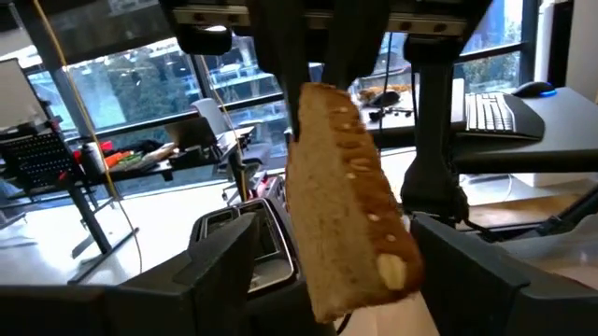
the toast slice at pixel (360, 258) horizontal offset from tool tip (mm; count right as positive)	+6
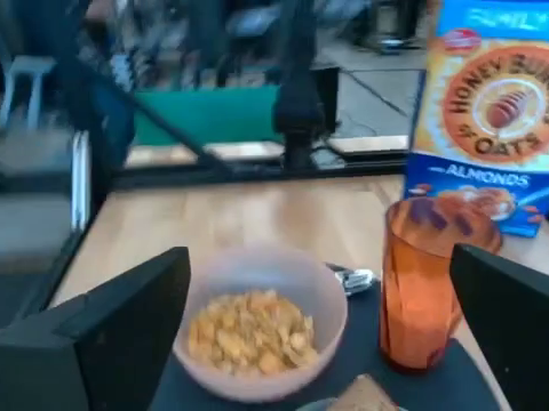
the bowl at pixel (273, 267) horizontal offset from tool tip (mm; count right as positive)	-16
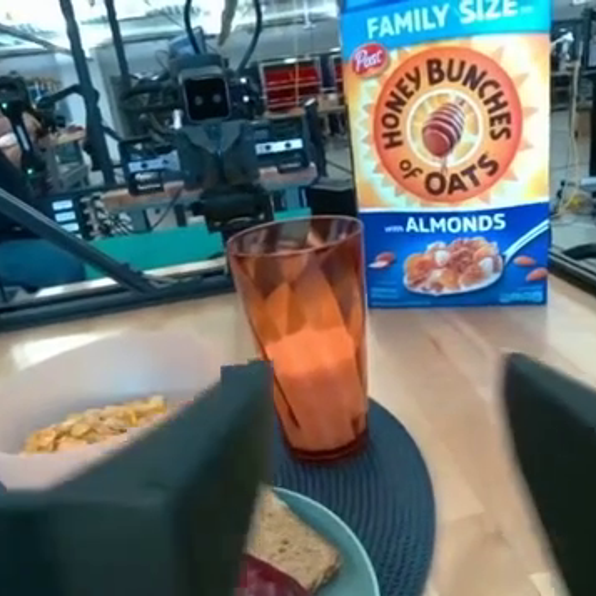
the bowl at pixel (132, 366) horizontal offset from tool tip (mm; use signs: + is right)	-177
